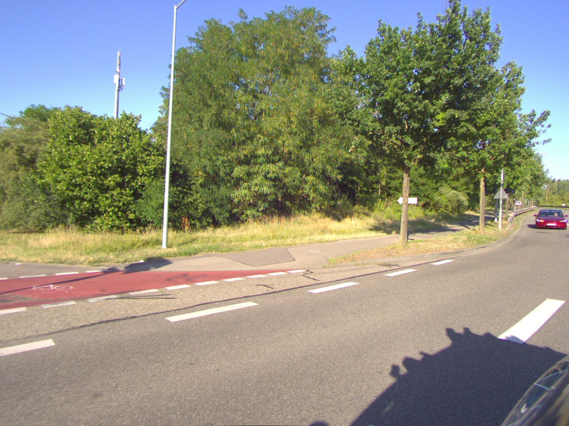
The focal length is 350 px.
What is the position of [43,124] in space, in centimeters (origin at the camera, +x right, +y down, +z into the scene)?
(-1085, -383, 1522)

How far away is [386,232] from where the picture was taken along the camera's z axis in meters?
19.1

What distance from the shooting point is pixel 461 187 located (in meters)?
50.3

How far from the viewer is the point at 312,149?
64.9 feet

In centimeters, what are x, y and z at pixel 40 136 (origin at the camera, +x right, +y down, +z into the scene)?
(-1108, -337, 1533)

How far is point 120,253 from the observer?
1136 centimetres

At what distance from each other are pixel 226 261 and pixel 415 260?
6.03 m

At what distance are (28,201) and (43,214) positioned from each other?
0.80m

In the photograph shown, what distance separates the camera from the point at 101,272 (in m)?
8.39

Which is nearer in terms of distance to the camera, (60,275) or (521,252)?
(60,275)

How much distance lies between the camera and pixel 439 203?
138ft

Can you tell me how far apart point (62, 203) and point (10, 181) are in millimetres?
2014

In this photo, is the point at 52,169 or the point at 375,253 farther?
the point at 52,169

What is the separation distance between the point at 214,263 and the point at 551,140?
18.7 m

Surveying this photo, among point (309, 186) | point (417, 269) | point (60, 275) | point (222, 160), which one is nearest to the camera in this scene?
point (60, 275)

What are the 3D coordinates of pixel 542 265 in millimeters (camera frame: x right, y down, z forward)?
(7427, 1456, 10730)

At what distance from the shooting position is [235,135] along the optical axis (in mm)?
18326

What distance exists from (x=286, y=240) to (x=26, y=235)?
35.5 feet

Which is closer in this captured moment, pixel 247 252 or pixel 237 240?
pixel 247 252

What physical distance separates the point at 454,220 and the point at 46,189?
97.0 ft

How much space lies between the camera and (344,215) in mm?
28139

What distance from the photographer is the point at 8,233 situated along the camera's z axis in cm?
1468

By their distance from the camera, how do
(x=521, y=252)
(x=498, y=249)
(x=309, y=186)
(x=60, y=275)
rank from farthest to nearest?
(x=309, y=186)
(x=498, y=249)
(x=521, y=252)
(x=60, y=275)
